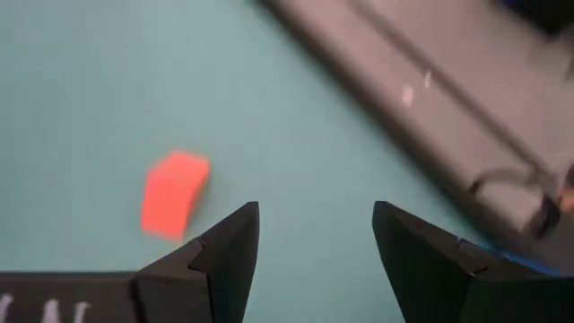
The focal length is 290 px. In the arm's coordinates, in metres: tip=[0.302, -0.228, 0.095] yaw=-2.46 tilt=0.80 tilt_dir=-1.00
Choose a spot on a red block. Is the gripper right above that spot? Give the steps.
Red block: pixel (178, 176)
Where the gripper would land: (286, 249)
Gap right in the picture ~ -0.075 m
Gap up in the picture ~ 0.043 m
Picture right, in the arm's axes = (cos(yaw), sin(yaw)) = (cos(-2.46), sin(-2.46)) = (-0.777, -0.630)
Picture up, in the arm's axes = (-sin(yaw), cos(yaw)) = (0.630, -0.777)
Move = gap right * picture right + gap up * picture up = -0.075 * (-0.777, -0.630) + 0.043 * (0.630, -0.777) = (0.085, 0.014) m
New position = tip + move = (0.302, -0.228) + (0.085, 0.014) = (0.387, -0.214) m
Distance to move = sqrt(0.085**2 + 0.014**2) = 0.086 m
Lined up (within 0.02 m)? 0.086 >= 0.02, so no
